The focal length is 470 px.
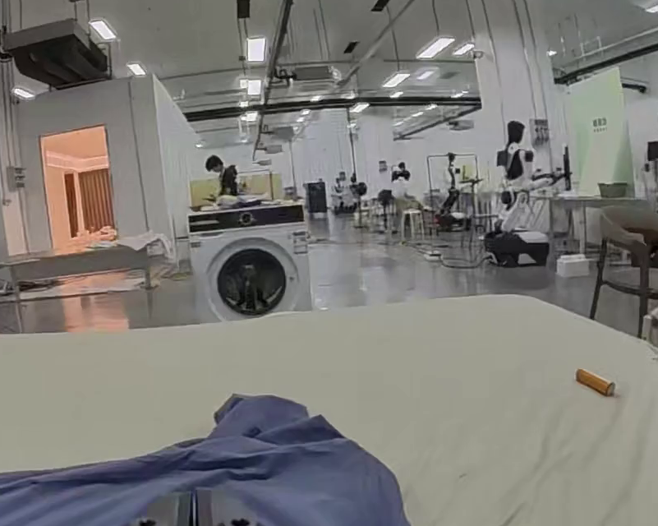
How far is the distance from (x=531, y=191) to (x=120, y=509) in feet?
17.755

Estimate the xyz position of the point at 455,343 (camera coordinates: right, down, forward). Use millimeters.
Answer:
(260, 155, 927)

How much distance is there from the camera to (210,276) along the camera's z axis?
2288 millimetres

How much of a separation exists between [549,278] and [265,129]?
5.863m

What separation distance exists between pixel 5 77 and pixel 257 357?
751.6 centimetres

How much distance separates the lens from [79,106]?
6424mm

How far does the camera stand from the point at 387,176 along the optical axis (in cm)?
886.2

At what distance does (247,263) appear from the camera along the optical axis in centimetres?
238.9

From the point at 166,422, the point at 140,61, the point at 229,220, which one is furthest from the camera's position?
the point at 140,61

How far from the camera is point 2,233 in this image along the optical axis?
5713 millimetres

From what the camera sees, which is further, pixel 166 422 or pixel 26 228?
pixel 26 228

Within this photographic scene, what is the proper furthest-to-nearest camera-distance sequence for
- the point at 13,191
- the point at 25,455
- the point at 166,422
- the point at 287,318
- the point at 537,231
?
the point at 13,191
the point at 537,231
the point at 287,318
the point at 166,422
the point at 25,455

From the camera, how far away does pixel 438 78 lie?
924.2 cm

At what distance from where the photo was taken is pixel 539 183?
5.047 meters

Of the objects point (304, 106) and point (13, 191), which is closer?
point (13, 191)

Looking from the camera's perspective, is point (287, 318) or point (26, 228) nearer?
point (287, 318)

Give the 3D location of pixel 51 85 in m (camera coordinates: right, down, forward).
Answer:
(-4.138, -2.902, 6.040)

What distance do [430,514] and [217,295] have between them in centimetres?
201.2

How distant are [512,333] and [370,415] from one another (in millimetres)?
472

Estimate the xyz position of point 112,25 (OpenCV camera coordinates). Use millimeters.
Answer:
(-4069, -4967, 8011)

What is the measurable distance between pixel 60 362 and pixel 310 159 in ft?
26.892

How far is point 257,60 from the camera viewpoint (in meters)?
8.000

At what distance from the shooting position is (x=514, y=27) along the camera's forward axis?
690.9 cm
